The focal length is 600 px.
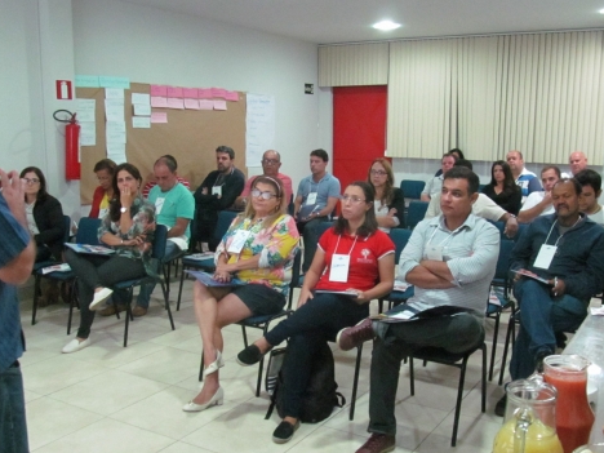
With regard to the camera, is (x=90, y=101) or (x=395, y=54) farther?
(x=395, y=54)

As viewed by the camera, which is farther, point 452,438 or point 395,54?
point 395,54

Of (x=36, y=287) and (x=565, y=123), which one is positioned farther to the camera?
(x=565, y=123)

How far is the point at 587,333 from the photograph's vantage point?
204cm

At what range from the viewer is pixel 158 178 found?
16.3ft

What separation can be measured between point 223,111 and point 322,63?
2.23m

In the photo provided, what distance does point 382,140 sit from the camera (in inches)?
330

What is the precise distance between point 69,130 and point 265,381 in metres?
3.09

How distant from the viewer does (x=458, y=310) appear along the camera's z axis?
2616 mm

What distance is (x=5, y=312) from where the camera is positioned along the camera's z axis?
1.55 meters

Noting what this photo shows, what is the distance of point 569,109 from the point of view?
6942mm

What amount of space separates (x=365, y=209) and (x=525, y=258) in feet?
3.23

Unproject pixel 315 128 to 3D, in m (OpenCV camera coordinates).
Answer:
(0.20, -1.42, 8.72)

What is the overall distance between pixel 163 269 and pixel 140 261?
2.13 ft

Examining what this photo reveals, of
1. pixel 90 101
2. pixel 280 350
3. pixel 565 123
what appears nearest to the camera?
pixel 280 350

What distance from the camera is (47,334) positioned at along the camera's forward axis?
4243 millimetres

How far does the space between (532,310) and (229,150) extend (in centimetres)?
375

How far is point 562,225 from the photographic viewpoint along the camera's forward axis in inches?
125

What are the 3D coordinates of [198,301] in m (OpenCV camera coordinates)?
(-0.56, 0.40, 3.27)

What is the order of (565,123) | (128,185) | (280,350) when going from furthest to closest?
(565,123), (128,185), (280,350)

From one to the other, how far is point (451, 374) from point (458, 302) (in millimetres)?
890

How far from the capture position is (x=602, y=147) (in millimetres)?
6850

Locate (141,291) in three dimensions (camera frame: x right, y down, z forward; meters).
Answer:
(-1.27, 0.51, 4.80)
